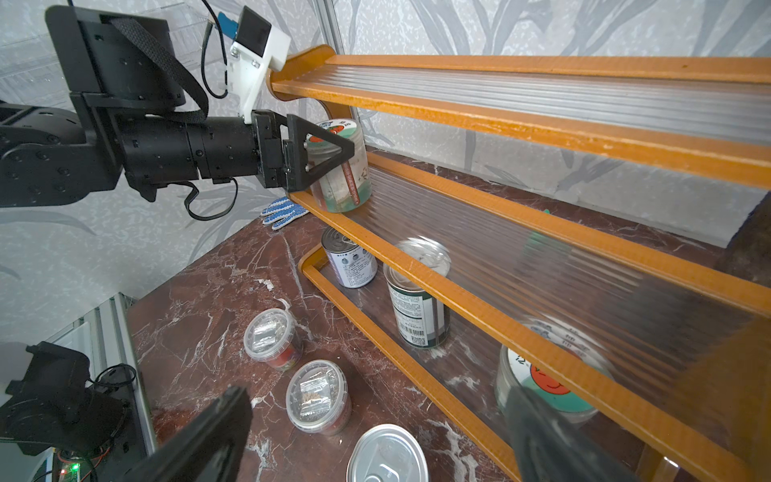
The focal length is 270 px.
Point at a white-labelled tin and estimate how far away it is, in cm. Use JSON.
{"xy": [354, 263], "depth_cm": 42.2}
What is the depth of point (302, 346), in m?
0.422
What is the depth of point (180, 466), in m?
0.063
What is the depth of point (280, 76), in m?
0.350
